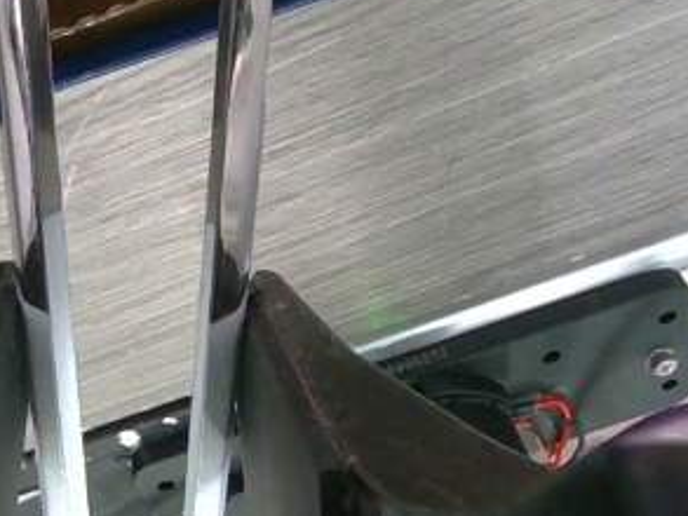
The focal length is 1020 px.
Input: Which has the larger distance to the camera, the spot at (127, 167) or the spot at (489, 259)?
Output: the spot at (489, 259)
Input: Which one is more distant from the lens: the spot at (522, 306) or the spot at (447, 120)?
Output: the spot at (522, 306)
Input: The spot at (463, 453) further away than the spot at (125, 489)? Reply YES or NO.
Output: NO
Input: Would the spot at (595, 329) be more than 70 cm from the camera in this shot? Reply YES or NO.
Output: NO
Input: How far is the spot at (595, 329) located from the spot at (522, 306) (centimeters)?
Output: ~2.5 cm
